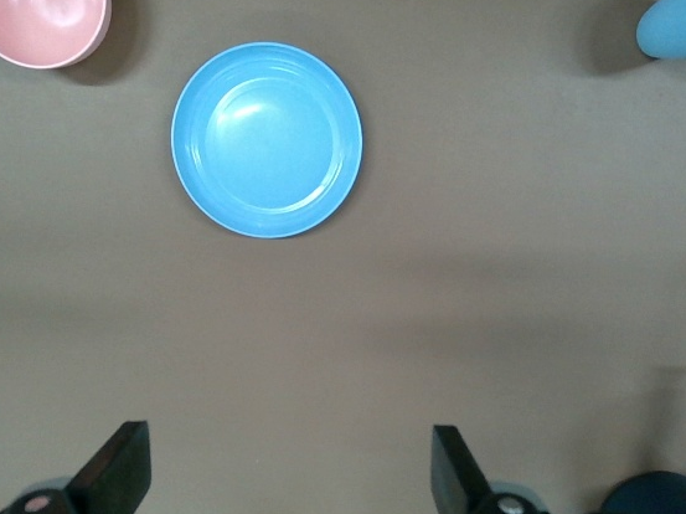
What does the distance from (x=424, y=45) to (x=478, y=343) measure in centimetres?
34.6

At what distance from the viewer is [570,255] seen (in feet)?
1.865

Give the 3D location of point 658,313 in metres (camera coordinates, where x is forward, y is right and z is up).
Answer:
(0.590, 0.382, -0.069)

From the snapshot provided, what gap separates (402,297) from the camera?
0.569m

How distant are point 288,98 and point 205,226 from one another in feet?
0.553

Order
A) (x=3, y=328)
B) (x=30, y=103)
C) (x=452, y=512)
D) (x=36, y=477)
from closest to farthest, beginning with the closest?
(x=452, y=512), (x=30, y=103), (x=3, y=328), (x=36, y=477)

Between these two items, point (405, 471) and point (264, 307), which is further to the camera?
point (405, 471)

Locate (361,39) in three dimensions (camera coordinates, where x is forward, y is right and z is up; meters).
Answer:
(0.506, 0.019, 0.229)

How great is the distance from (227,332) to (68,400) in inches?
8.67

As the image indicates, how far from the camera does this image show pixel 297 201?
20.98 inches

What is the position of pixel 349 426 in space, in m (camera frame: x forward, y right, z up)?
(0.603, 0.008, -0.213)

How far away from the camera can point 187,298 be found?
0.557 metres

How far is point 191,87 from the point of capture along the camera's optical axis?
489 mm

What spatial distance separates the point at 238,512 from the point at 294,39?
1.922 feet

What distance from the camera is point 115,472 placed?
12.3cm

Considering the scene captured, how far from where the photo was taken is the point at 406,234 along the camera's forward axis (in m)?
0.553

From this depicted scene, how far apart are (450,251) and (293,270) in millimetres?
184

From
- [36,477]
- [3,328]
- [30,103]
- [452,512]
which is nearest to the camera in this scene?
[452,512]

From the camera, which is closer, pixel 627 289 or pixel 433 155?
pixel 433 155

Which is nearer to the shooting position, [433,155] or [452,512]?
[452,512]

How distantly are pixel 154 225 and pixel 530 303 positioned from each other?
44.9 centimetres

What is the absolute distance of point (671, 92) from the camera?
21.04 inches

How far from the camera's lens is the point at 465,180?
54.3cm
